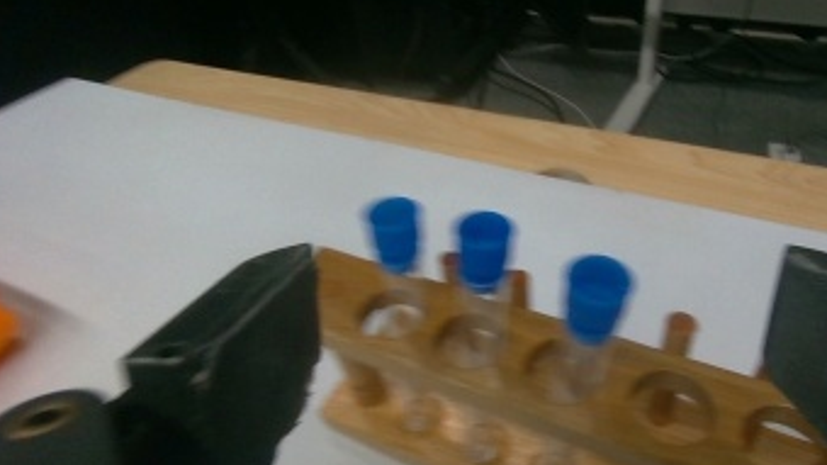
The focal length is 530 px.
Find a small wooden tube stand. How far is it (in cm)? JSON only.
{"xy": [706, 461], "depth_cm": 13.3}
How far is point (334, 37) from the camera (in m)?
1.542
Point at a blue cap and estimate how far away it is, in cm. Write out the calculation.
Position in the image: (597, 273)
Endpoints: (599, 256), (599, 344)
Size in pixels = 344 − 256 = 88 px
True size ≈ 2.2 cm
Depth = focal length × true size ÷ size in pixels = 530 × 2.2 ÷ 88 = 13.2 cm
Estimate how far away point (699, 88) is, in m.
1.667
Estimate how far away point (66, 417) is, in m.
0.054
